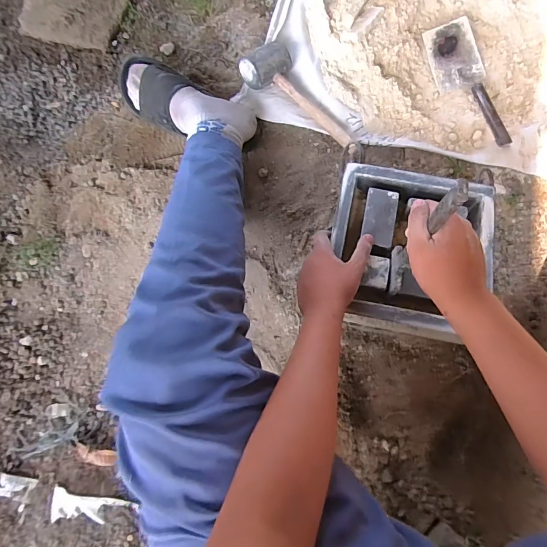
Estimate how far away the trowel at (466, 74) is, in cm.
79.5
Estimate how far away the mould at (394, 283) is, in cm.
63.7
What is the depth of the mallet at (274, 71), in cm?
77.0
